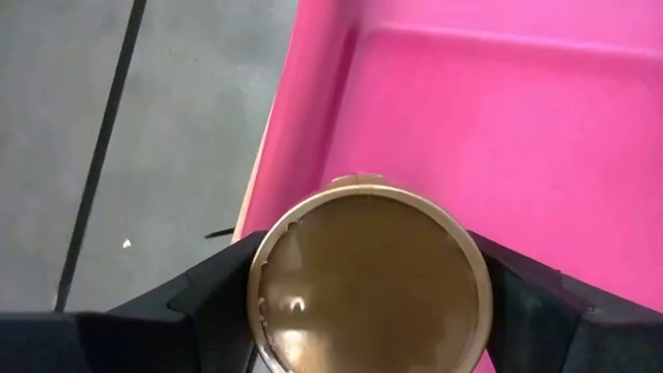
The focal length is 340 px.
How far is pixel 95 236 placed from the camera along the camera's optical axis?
145.5 cm

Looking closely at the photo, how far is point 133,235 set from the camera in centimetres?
139.0

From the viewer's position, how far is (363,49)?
209mm

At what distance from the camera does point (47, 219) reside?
61.01 inches

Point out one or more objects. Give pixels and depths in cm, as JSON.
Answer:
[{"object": "tan-lidded spice jar", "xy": [369, 280], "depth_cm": 8.4}]

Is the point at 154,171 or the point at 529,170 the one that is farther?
the point at 154,171

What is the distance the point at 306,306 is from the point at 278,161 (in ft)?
0.340

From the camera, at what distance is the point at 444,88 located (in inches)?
7.69

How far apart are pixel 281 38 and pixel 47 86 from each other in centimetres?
123.2

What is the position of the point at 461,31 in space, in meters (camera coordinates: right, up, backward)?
(0.075, 0.092, -0.194)

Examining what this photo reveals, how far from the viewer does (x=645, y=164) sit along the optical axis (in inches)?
6.48

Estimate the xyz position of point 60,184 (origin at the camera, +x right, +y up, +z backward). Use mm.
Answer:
(-1259, 21, -1529)

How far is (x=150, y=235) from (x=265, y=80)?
30.85 inches

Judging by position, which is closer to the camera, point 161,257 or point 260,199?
point 260,199

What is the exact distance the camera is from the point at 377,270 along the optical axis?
8.4cm

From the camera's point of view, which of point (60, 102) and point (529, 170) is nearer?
point (529, 170)

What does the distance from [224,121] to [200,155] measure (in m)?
0.165

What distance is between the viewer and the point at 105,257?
1.435m
